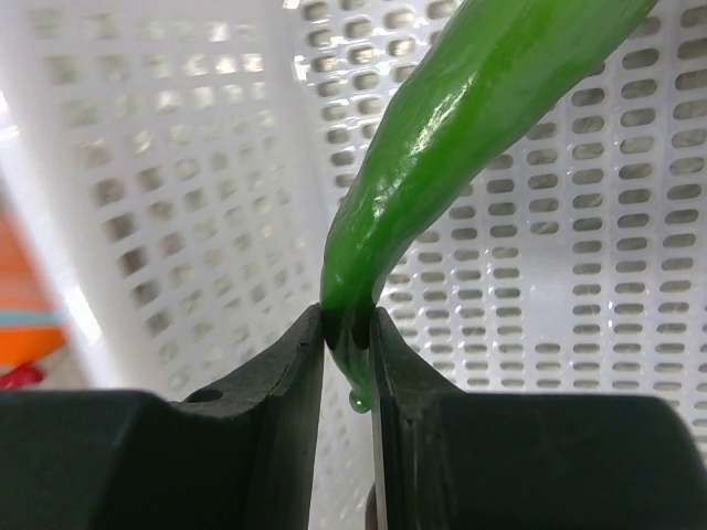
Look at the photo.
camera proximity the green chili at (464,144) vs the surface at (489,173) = green chili at (464,144)
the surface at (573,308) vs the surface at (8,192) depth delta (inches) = 3.0
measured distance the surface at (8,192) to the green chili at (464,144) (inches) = 4.4
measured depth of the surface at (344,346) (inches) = 5.3
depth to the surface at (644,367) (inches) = 7.3
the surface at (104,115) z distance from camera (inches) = 4.6
